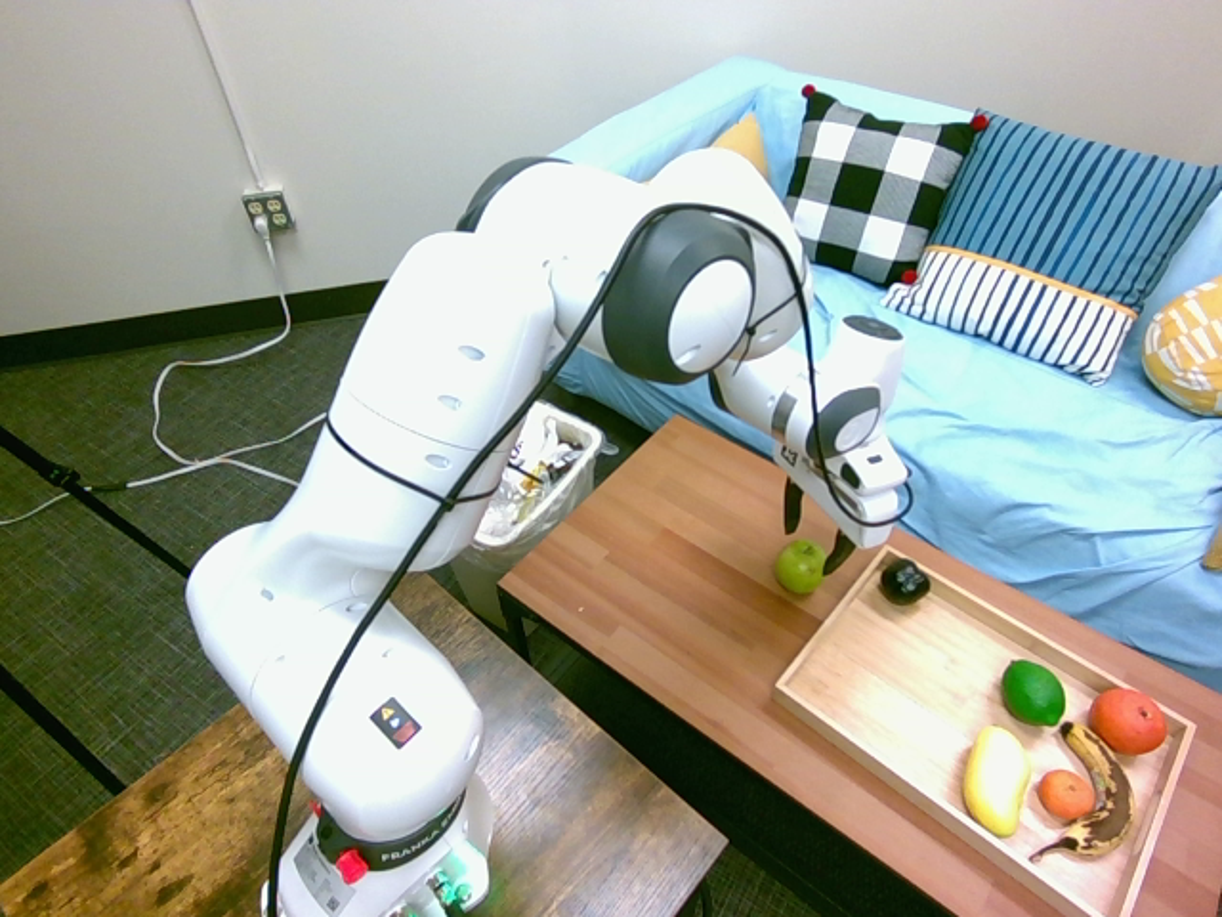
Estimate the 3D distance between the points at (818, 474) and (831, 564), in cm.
12.2
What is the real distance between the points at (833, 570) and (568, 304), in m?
0.654
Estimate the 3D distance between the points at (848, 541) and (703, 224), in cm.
61.0
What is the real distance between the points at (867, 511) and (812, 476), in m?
0.112
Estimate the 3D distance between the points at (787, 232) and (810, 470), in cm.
47.3
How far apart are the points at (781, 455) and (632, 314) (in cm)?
63.3
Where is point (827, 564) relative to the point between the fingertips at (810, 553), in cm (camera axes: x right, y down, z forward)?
0.9, 0.9, -5.1
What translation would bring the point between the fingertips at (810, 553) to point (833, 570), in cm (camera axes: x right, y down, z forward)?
1.8, 1.7, -4.6
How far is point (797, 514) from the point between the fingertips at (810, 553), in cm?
5.5
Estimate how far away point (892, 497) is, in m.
0.878
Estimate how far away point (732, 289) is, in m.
0.442
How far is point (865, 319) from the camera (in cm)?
83.6
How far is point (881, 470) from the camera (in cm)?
86.6
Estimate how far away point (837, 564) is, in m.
0.983
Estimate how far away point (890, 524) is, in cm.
89.1
